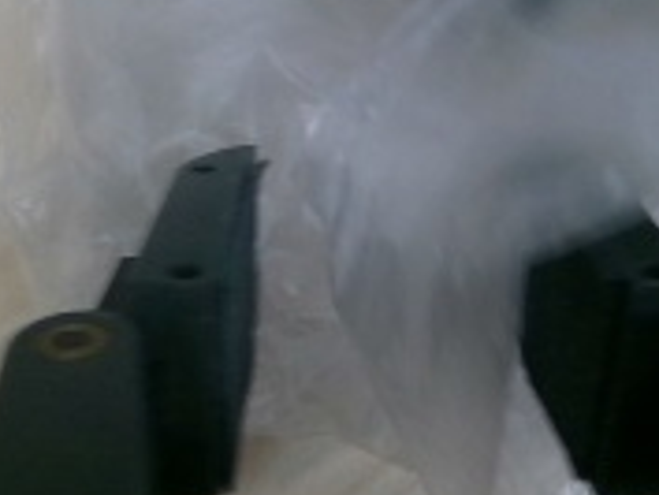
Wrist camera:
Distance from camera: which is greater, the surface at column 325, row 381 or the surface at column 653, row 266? the surface at column 325, row 381
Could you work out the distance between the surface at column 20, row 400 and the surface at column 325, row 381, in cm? 6.9 centimetres
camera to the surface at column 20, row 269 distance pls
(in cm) 12.0 centimetres
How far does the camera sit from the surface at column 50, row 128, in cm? 11.2 centimetres
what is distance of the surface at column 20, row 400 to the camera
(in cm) 6.6 centimetres
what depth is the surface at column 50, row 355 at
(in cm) 7.2 centimetres
